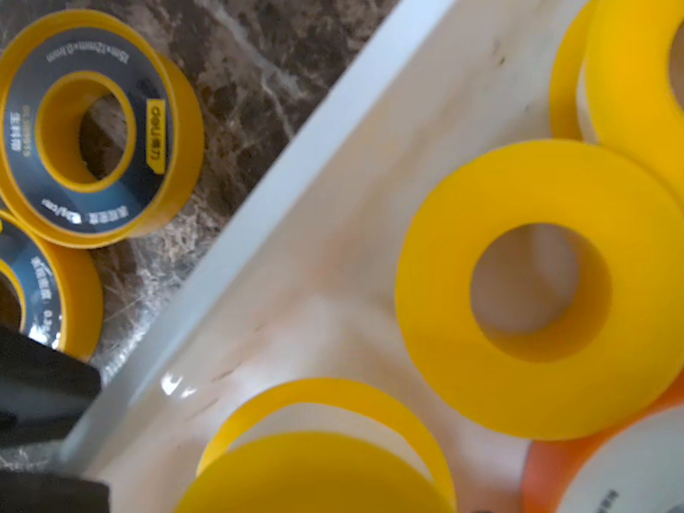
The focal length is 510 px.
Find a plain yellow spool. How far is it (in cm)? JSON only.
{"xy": [558, 380], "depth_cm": 10.3}
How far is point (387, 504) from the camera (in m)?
0.08
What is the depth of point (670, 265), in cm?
9.6
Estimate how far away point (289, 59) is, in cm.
13.6
